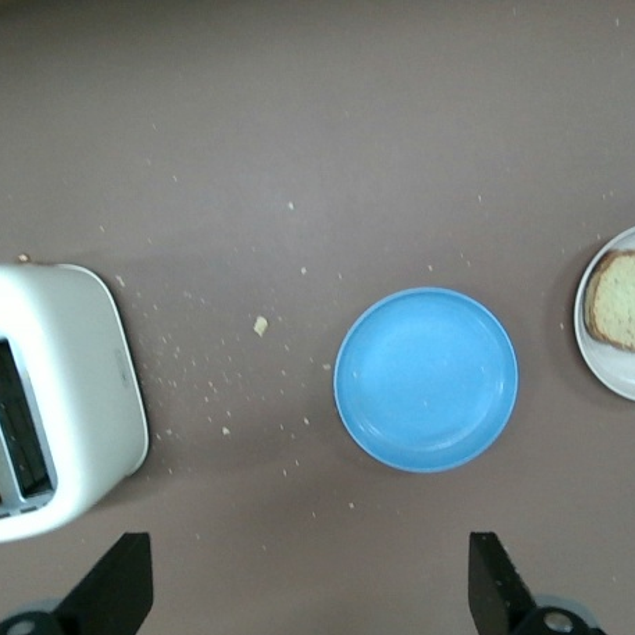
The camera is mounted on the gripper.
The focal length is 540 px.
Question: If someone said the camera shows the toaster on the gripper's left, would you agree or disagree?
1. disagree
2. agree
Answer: 2. agree

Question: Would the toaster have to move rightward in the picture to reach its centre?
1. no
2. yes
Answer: 2. yes

